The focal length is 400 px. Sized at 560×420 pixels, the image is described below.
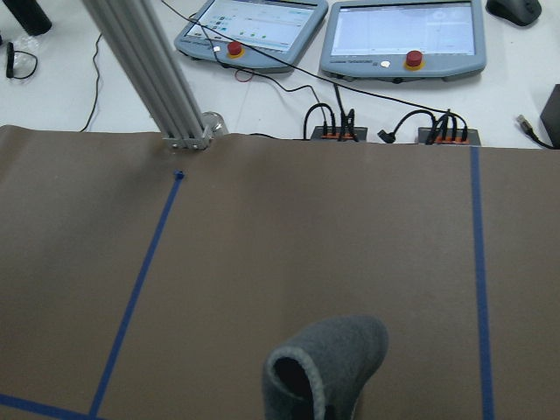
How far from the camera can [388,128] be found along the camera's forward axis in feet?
2.31

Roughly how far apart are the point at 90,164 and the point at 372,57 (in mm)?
534

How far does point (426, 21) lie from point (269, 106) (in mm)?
352

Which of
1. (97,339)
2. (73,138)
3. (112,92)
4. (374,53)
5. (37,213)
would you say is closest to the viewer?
(97,339)

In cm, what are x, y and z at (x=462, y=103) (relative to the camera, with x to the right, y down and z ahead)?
(31.6, -18.3, 70.4)

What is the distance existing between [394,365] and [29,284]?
46.7 centimetres

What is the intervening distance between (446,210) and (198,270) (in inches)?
12.32

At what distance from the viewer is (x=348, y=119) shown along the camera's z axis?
645 millimetres

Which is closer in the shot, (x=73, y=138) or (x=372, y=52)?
(x=73, y=138)

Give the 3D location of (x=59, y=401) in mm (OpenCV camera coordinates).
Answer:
(-245, 213, 445)

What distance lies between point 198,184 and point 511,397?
0.44 meters

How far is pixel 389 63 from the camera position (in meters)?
0.75

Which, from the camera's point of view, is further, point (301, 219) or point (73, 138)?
point (73, 138)

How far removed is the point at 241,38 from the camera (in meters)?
0.86

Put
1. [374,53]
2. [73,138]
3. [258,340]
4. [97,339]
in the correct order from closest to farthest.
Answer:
[258,340] → [97,339] → [73,138] → [374,53]

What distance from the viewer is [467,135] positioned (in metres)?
0.62

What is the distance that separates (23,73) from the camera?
0.98m

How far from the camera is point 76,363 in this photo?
1.524 feet

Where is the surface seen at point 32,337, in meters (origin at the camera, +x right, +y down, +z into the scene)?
(-0.303, 0.157, 0.491)

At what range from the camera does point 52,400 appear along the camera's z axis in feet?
1.47

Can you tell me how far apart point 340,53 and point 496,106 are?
297mm

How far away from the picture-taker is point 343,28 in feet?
2.71

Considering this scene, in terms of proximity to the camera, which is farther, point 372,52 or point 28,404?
point 372,52
